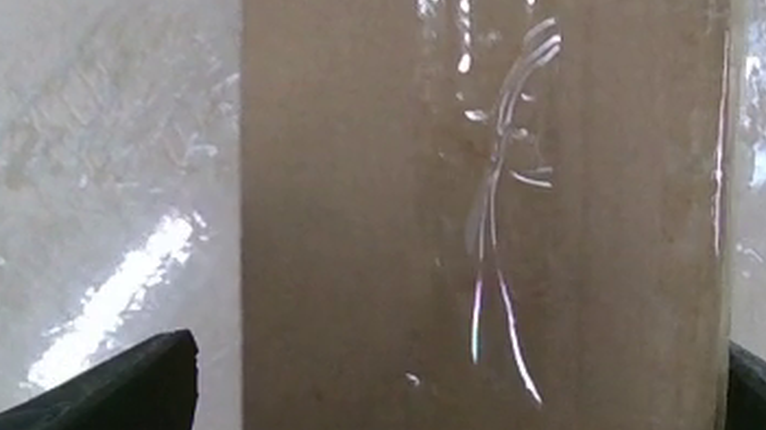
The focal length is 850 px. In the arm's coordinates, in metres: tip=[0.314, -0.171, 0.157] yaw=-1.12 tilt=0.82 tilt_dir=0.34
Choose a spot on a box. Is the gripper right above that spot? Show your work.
Box: pixel (485, 230)
Where the gripper would land: (440, 352)
Error right in the picture ~ 0.002 m
Error up in the picture ~ 0.023 m
Picture right, in the arm's axes = (cos(yaw), sin(yaw)) = (cos(-1.12), sin(-1.12)) = (0.436, -0.900)
Picture up, in the arm's axes = (-sin(yaw), cos(yaw)) = (0.900, 0.436)
Move = error right * picture right + error up * picture up = 0.002 * (0.436, -0.900) + 0.023 * (0.900, 0.436) = (0.022, 0.008) m
Goal = tip + move = (0.314, -0.171) + (0.022, 0.008) = (0.336, -0.163) m
Length of the move = sqrt(0.022**2 + 0.008**2) = 0.023 m
Lined up (within 0.02 m)? 0.023 >= 0.02, so no
